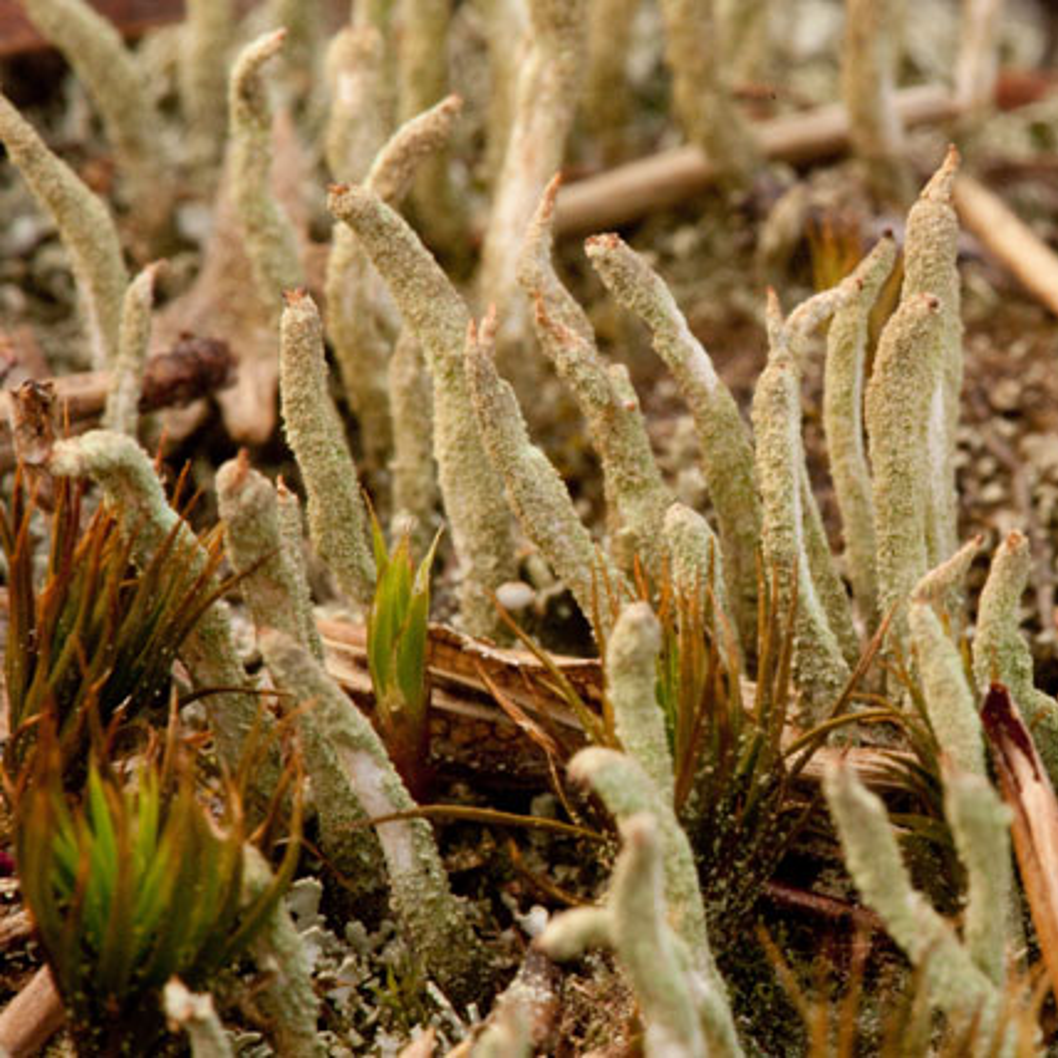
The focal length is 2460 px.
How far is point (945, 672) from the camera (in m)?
0.081
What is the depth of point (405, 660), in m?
0.090
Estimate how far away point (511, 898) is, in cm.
9.2
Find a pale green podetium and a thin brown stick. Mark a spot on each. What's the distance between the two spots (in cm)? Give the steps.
Pale green podetium: pixel (449, 400), depth ≈ 9.5 cm
Thin brown stick: pixel (699, 174), depth ≈ 12.9 cm
Difference in the image plane ≈ 1.6 cm
Depth difference = 12.9 − 9.5 = 3.4 cm
Total distance = √(difference in the image plane² + depth difference²) = √(1.6² + 3.4²) = 3.8 cm
